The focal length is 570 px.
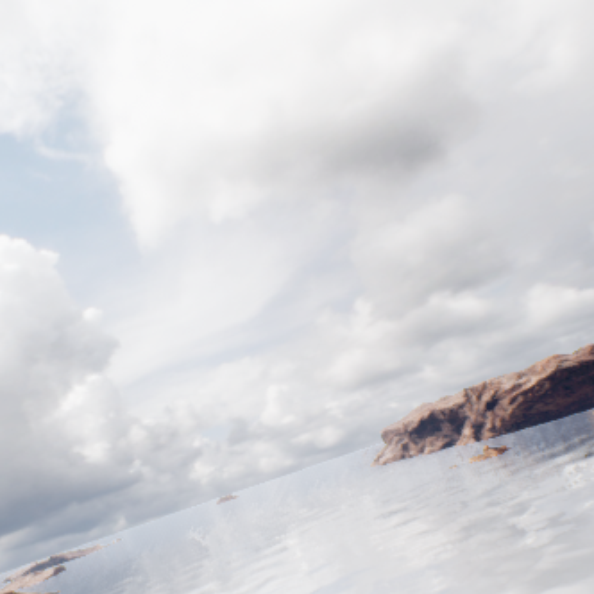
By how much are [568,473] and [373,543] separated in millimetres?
25990

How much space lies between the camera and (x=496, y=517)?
198 ft

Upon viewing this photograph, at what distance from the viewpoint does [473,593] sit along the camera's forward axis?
38688 millimetres

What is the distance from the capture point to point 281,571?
66.1m

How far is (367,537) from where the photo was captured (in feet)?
234

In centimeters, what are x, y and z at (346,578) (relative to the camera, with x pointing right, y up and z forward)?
(475, -2803, 5306)

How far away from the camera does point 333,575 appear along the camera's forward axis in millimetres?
56035

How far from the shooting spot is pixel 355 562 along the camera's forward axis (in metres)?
59.0

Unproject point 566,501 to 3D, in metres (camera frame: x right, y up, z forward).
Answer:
(26.24, -21.15, 58.34)

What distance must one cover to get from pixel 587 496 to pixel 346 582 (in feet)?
82.7

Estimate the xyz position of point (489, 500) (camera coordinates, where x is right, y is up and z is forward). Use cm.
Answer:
(2339, -2610, 7158)

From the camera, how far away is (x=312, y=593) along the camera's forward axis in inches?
2023

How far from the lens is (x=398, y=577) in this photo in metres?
48.3

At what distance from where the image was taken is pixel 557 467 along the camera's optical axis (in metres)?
80.1
